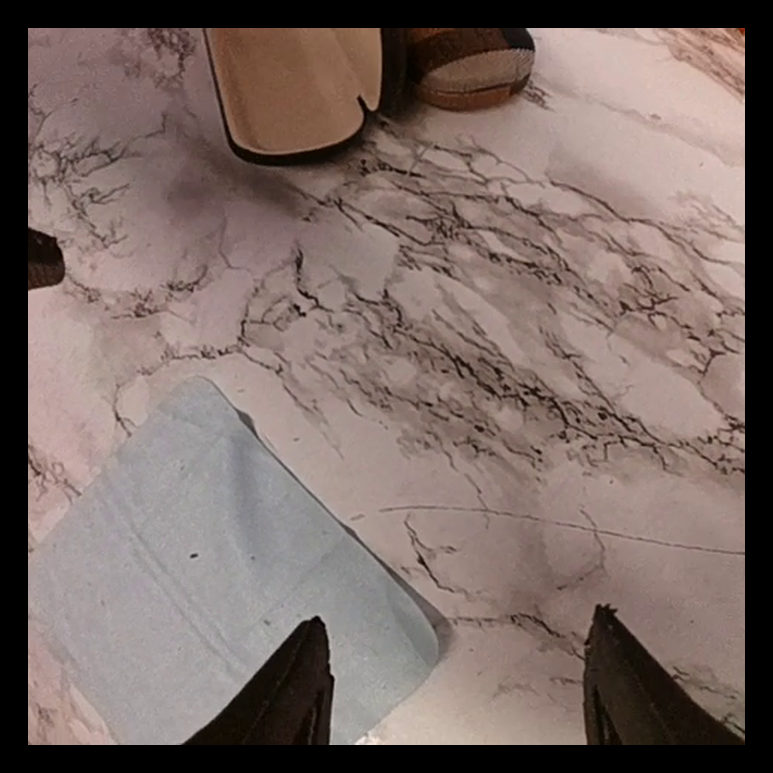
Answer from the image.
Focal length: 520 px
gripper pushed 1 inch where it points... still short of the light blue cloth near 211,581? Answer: Yes.
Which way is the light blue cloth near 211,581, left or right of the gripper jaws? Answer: Left.
